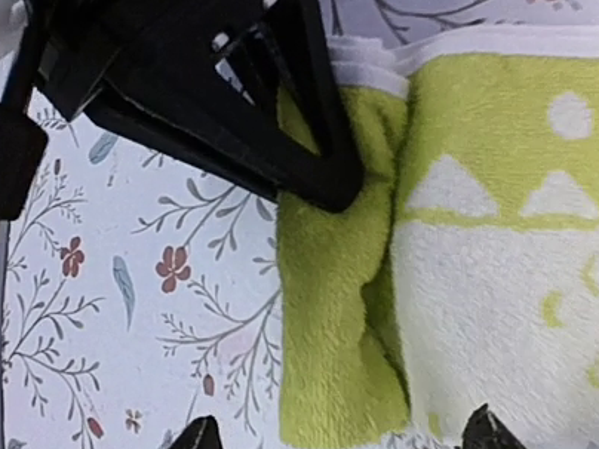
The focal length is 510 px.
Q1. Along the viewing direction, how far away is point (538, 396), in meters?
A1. 0.12 meters

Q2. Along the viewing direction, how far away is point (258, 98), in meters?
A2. 0.16 meters

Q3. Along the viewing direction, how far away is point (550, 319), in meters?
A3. 0.12 meters

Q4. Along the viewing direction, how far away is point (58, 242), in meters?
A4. 0.23 meters

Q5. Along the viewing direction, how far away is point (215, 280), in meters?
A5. 0.19 meters

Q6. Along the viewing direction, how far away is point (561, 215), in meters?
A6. 0.13 meters

